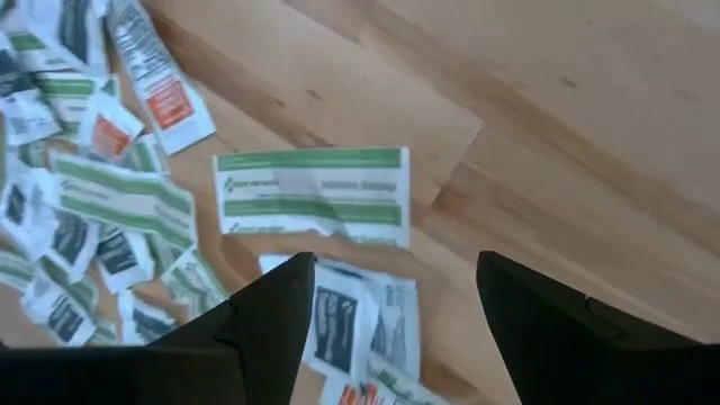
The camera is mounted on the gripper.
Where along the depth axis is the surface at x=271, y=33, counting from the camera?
12.9 cm
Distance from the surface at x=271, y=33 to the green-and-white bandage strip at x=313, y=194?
6.0 cm
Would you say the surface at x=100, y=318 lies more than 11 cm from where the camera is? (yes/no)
yes
